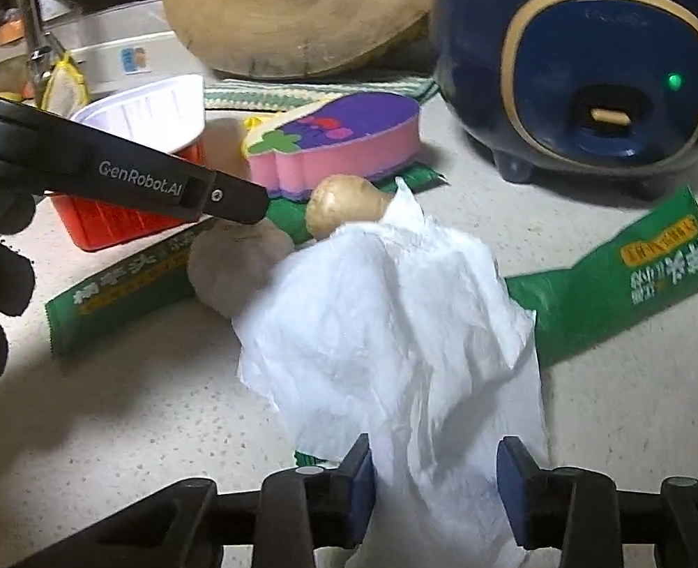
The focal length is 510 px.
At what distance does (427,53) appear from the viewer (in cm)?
46.9

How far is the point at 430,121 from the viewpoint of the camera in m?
0.404

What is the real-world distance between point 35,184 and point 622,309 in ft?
0.714

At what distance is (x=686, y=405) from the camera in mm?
176

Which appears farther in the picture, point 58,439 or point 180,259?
point 180,259

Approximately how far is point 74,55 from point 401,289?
762mm

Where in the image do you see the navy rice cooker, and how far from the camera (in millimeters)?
[590,48], 215 millimeters

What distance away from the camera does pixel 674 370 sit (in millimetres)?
190

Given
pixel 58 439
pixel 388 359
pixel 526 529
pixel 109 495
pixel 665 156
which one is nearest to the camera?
pixel 526 529

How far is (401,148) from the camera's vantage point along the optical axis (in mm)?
295

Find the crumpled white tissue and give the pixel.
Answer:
[402, 341]

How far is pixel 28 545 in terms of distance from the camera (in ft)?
0.522

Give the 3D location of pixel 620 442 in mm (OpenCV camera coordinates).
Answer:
(100, 59, 169)

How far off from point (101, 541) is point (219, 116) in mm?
443

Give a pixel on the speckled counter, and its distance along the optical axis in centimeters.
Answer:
(116, 411), 20.8 centimeters

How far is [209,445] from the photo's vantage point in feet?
0.625

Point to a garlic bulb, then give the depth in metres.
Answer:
[235,264], 0.217 metres

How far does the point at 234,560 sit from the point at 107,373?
0.117 meters

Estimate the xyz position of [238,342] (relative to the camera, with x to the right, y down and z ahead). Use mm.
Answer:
(-50, 26, 232)

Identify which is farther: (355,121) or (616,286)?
(355,121)

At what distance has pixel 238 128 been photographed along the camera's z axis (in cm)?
42.2
